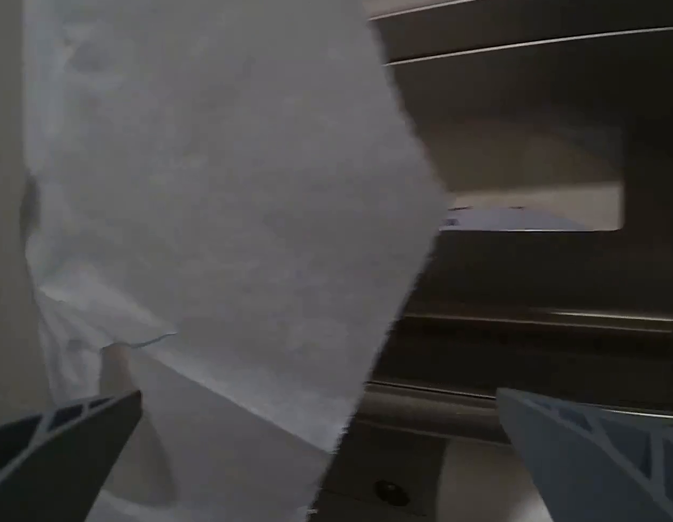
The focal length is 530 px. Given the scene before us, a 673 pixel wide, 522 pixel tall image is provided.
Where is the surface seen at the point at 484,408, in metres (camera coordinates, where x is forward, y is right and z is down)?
(0.327, 0.094, 0.094)

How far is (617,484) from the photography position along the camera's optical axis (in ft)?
0.248

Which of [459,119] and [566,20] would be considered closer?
[566,20]

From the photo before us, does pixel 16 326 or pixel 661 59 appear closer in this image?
pixel 661 59

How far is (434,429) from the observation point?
34.0cm

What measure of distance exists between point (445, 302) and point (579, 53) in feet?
0.627

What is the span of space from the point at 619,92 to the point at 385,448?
0.356m

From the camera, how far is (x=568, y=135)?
0.987 ft

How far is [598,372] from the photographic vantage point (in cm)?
36.0

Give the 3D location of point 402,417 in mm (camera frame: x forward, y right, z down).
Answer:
(349, 45, 106)

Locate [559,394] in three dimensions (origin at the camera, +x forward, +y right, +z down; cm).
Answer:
(38.3, 16.8, 10.0)

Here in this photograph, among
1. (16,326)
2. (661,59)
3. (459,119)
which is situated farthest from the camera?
(16,326)

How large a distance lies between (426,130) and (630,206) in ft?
0.424

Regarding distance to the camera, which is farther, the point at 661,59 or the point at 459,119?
the point at 459,119

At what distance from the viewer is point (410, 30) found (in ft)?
0.925

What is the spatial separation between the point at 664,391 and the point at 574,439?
31.7 cm

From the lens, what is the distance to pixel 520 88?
27.4cm

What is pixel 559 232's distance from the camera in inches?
12.18

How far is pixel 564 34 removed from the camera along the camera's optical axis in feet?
0.826

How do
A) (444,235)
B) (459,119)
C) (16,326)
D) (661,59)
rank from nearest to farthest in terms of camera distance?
(661,59) → (459,119) → (444,235) → (16,326)

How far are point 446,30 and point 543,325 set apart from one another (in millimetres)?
208

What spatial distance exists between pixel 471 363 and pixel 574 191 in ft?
0.511

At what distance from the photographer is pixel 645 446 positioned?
8.0 cm
